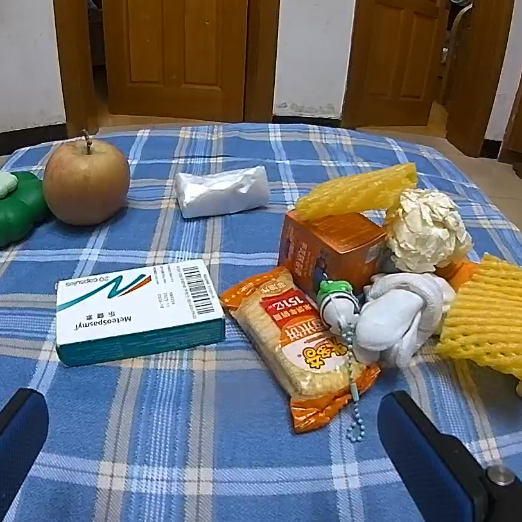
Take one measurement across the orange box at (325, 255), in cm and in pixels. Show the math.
Physical size ≈ 6.4 cm
Edges: (279, 253), (380, 259)
Apparent size = √((380 - 279)² + (259 - 253)²) = 101 px
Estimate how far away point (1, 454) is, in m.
0.075
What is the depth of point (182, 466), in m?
0.159
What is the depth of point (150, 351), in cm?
20.3
